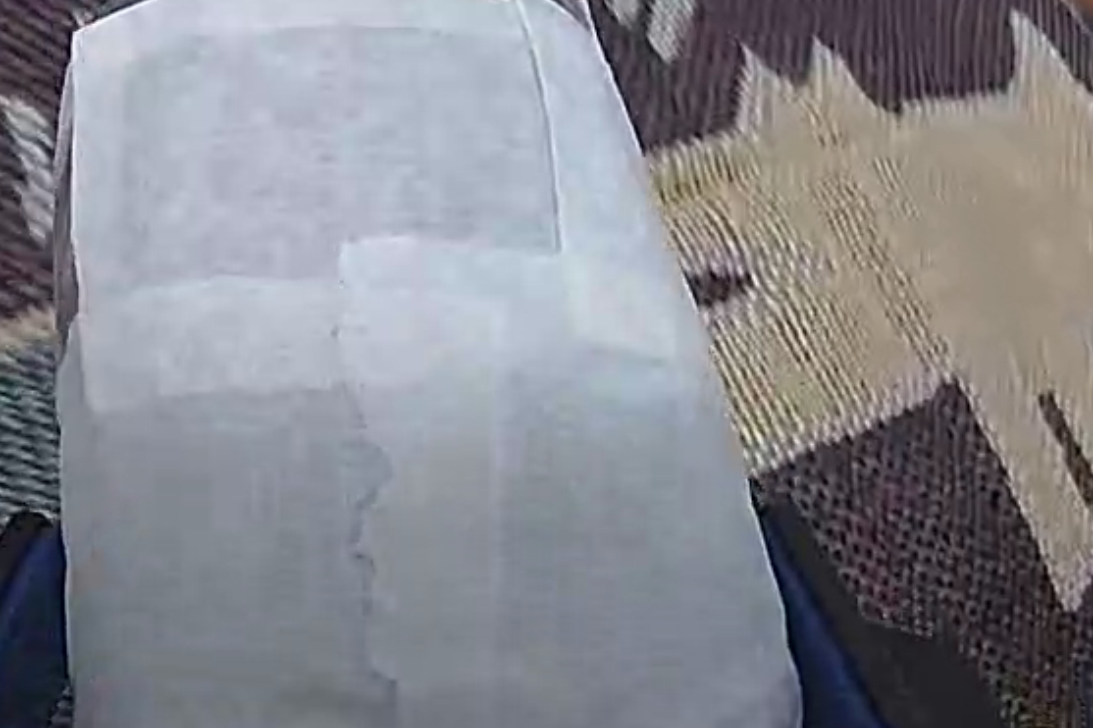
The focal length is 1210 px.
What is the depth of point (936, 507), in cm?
20.8
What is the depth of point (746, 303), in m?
0.215
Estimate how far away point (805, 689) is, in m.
0.090
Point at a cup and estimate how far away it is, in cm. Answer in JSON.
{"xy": [399, 497], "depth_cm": 8.9}
